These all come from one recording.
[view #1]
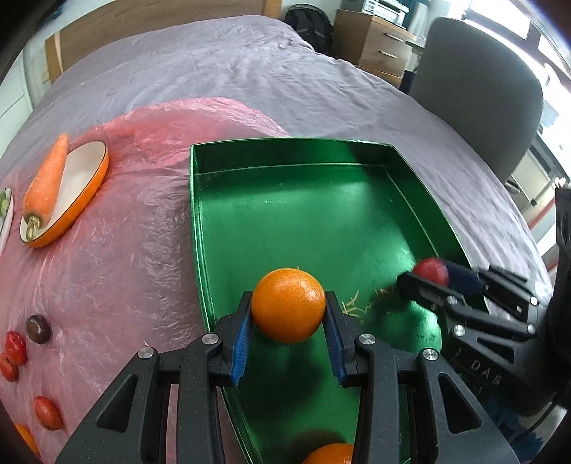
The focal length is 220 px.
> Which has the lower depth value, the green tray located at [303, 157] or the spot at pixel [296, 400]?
spot at pixel [296, 400]
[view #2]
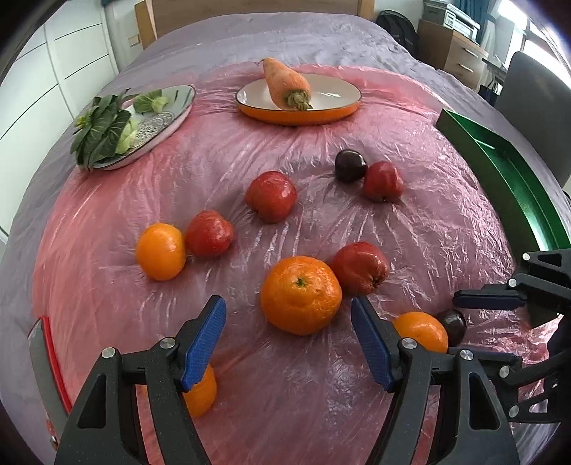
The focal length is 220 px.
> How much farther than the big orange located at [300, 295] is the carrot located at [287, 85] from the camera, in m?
0.098
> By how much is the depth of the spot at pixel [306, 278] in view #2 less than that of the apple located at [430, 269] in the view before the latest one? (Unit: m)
0.030
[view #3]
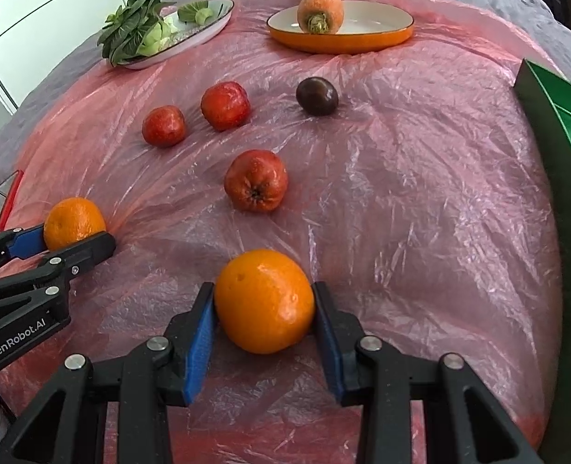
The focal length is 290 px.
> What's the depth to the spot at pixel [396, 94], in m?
0.167
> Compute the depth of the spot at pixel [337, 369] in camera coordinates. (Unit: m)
0.073
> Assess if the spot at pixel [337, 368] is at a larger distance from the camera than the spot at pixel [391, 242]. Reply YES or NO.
NO
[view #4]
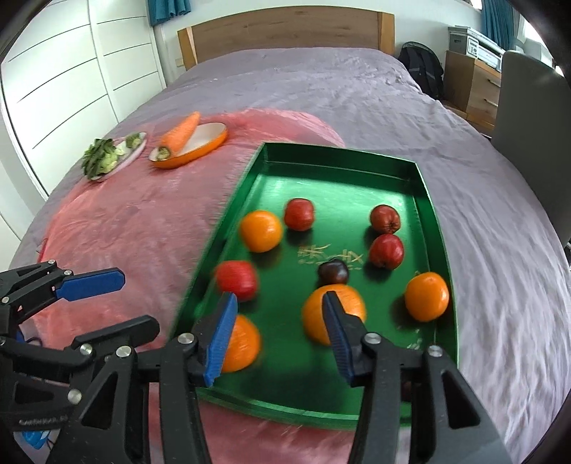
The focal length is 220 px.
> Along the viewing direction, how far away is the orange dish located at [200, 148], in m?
0.341
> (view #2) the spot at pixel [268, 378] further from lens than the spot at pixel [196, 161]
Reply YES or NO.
NO
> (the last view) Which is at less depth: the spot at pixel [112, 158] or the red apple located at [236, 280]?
red apple located at [236, 280]
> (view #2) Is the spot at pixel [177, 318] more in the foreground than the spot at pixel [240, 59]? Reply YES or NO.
YES
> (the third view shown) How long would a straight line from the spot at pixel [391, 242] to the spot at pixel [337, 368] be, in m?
0.064
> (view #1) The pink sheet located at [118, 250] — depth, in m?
0.131
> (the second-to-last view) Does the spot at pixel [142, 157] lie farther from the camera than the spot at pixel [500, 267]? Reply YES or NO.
YES
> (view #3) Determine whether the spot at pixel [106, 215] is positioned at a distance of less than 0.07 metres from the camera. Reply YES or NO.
NO
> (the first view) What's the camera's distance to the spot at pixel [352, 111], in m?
0.313
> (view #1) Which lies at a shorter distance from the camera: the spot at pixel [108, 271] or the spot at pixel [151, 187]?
spot at pixel [108, 271]
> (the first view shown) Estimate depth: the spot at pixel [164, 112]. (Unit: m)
0.191
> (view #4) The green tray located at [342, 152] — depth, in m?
0.267
